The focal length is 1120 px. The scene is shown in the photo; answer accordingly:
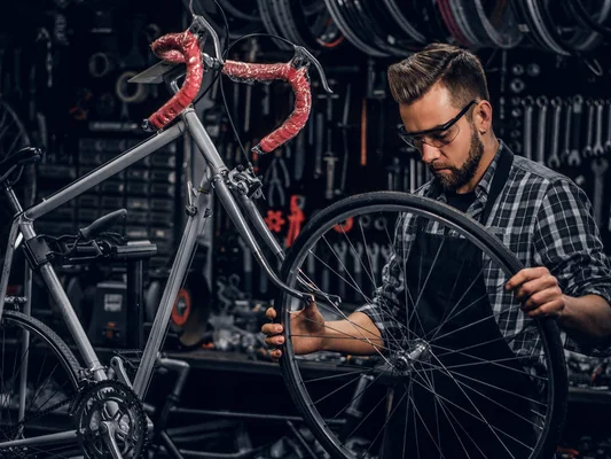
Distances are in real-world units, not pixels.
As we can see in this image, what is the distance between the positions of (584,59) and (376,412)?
2.04 m

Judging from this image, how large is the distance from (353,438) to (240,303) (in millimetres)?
943

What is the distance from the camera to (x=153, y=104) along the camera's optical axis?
6072 millimetres

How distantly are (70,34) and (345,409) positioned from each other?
2.82 metres

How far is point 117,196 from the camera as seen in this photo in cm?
603

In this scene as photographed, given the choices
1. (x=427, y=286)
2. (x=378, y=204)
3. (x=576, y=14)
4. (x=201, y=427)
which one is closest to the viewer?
(x=378, y=204)

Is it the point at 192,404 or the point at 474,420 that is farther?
the point at 192,404

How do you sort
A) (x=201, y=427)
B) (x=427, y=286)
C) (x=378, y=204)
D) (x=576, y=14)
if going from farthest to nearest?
(x=201, y=427), (x=576, y=14), (x=427, y=286), (x=378, y=204)

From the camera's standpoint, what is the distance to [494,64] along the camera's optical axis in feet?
18.5

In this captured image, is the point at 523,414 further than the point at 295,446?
No

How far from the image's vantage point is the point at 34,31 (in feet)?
20.5

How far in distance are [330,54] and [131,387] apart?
2.90 meters

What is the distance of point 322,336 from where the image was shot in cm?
315

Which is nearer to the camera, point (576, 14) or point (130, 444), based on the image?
point (130, 444)

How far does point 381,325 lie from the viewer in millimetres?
3319

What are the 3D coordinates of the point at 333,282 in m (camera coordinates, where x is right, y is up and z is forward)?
(0.15, -0.28, 5.98)

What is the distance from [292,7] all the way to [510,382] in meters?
2.83

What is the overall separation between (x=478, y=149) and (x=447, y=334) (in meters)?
0.52

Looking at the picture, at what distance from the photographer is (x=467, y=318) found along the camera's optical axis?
317 centimetres

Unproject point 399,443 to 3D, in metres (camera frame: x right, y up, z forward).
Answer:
(0.28, -0.64, 3.36)

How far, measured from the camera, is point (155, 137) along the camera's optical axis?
333cm

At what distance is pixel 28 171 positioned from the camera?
6168 mm

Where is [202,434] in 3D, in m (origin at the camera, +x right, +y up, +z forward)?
(-0.53, -1.05, 5.78)
